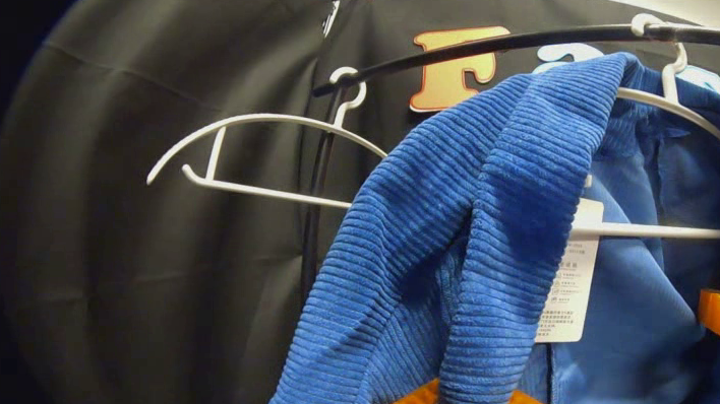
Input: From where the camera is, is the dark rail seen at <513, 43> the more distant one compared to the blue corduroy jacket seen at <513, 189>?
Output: Yes
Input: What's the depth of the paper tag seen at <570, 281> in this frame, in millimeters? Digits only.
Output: 143
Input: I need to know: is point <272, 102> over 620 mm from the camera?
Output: Yes
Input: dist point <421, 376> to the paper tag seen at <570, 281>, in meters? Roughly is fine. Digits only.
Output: 0.10
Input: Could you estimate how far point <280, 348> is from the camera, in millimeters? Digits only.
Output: 796
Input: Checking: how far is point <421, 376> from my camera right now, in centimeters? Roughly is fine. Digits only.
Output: 11
